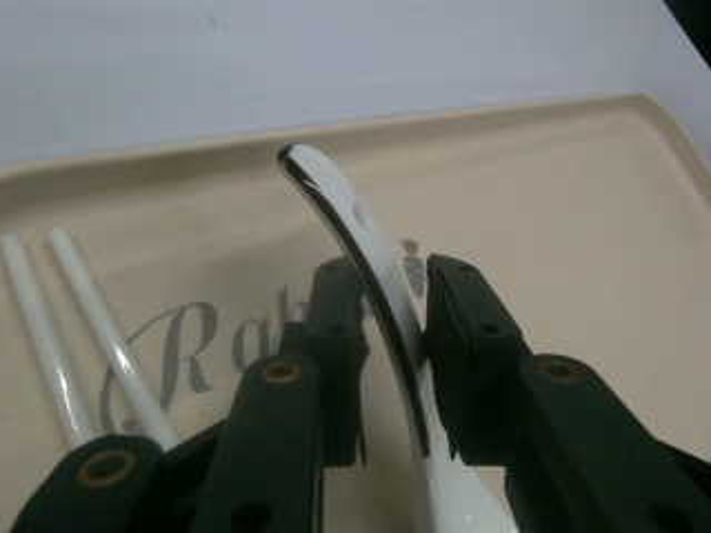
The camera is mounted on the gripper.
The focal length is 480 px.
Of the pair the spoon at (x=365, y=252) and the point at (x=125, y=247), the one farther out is the point at (x=125, y=247).
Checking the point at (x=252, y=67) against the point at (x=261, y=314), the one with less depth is the point at (x=261, y=314).
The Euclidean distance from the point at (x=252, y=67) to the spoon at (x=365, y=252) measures 10.0 cm.
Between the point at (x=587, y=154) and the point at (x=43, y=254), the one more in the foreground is the point at (x=43, y=254).
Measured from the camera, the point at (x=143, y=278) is 11.0 cm away.
